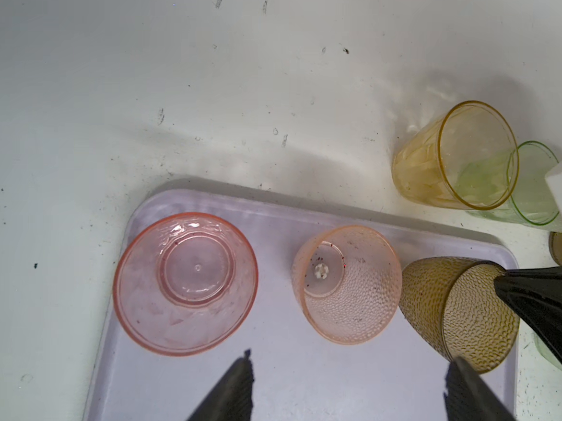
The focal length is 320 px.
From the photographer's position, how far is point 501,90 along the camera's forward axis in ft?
1.128

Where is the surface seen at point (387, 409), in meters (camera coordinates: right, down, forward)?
(0.100, 0.172, 0.297)

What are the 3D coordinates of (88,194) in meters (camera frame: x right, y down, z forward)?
(-0.133, -0.012, 0.268)

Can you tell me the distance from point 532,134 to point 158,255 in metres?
0.428

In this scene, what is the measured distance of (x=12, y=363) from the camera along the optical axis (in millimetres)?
257

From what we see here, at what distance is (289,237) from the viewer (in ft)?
0.943

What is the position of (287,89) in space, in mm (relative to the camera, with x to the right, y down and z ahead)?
(8, -105, 297)

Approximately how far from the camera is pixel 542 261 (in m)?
0.343

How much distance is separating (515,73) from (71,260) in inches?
19.09

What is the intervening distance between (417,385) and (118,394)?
248mm

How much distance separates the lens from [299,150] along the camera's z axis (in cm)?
29.6

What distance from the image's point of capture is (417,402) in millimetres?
303

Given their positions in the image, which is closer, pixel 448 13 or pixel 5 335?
pixel 5 335

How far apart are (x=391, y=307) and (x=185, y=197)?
173 mm

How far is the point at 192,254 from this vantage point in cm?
27.1

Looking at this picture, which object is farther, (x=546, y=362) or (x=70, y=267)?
(x=546, y=362)

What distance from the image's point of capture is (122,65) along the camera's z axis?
0.275 meters

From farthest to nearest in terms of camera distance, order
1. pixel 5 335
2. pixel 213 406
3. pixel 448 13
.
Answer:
pixel 448 13
pixel 5 335
pixel 213 406

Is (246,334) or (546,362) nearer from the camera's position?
(246,334)

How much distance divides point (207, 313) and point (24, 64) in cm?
20.9

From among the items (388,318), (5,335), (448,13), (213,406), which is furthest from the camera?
(448,13)

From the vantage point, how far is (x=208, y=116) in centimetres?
28.4

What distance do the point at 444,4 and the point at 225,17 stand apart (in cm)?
24.9
